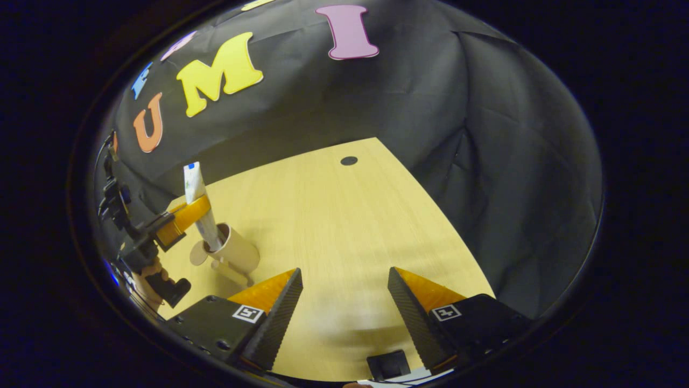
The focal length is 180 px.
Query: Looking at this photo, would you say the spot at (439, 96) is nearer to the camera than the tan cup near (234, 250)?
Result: Nope
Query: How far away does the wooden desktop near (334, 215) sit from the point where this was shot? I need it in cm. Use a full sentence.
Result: Looking through the camera, the wooden desktop near (334, 215) is about 38.7 centimetres away.
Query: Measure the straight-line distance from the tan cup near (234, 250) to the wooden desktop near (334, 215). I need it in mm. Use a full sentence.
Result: Taking depth into account, the tan cup near (234, 250) and the wooden desktop near (334, 215) are 230 millimetres apart.
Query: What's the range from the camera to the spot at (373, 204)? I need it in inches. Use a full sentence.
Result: The spot at (373, 204) appears at a camera distance of 15.4 inches.
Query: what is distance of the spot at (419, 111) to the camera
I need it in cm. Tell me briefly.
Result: The depth of the spot at (419, 111) is 53.5 centimetres.
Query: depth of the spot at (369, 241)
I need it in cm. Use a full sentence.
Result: From the lens, the spot at (369, 241) is about 31.8 centimetres away.
